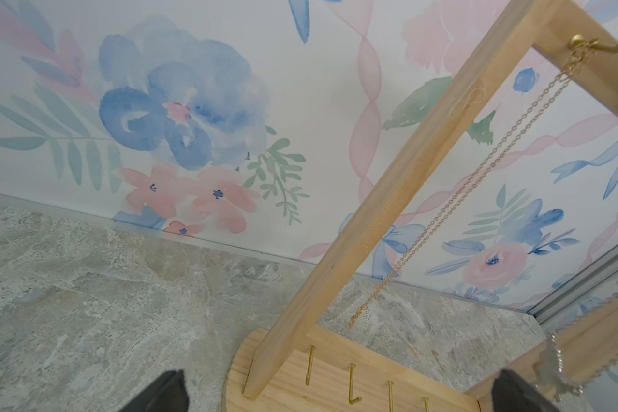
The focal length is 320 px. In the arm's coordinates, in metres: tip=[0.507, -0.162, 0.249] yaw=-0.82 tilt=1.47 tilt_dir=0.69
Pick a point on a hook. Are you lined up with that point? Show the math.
Hook: pixel (577, 39)
Going straight down, the gripper lands: below the picture
Gap right in the picture ≈ 0.063 m
Gap up in the picture ≈ 0.113 m
Picture right, in the arm's axes = (cos(yaw), sin(yaw)) = (cos(-0.82), sin(-0.82)) = (0.682, -0.731)
Picture up, in the arm's axes = (-sin(yaw), cos(yaw)) = (0.731, 0.682)
Move = gap right · picture right + gap up · picture up = 0.063 · (0.682, -0.731) + 0.113 · (0.731, 0.682) = (0.126, 0.031) m
Goal = tip + move = (0.507, -0.162) + (0.126, 0.031) = (0.633, -0.131) m
Length of the move = √(0.126² + 0.031²) = 0.130 m
Lined up (within 0.02 m)? 0.130 ≥ 0.02, so no
